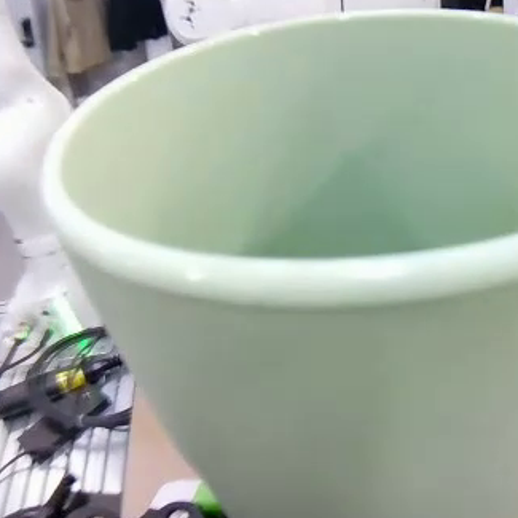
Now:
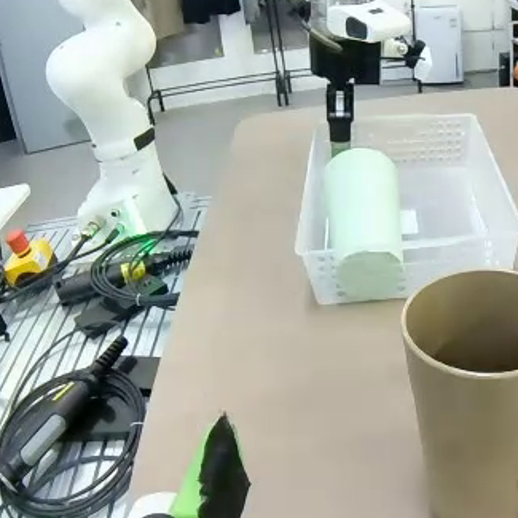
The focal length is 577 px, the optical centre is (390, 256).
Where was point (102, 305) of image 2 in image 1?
[44, 423]
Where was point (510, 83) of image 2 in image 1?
hidden
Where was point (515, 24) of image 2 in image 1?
hidden
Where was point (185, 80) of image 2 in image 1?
hidden
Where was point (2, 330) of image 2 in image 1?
out of view
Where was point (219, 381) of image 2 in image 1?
out of view
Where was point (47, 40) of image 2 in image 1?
out of view
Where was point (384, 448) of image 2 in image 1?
out of view
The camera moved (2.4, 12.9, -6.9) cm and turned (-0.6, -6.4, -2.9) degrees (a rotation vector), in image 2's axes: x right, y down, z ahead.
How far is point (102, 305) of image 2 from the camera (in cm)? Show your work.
In image 1: (44, 423)
Lens distortion: too large to triangulate
Depth ≈ 80.9 cm
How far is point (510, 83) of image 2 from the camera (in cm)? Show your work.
In image 1: hidden, so can't triangulate
Depth ≈ 359.0 cm
